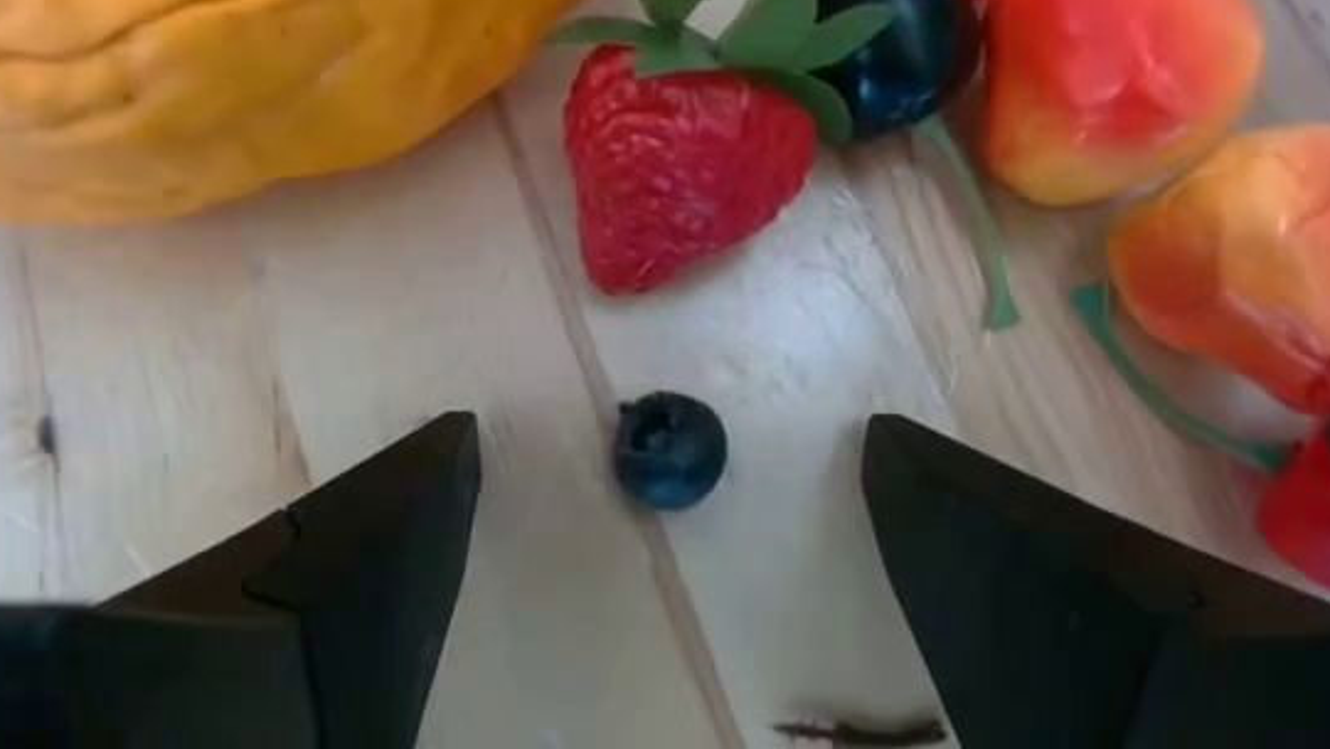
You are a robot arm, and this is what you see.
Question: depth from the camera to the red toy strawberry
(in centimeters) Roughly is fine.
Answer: 9cm

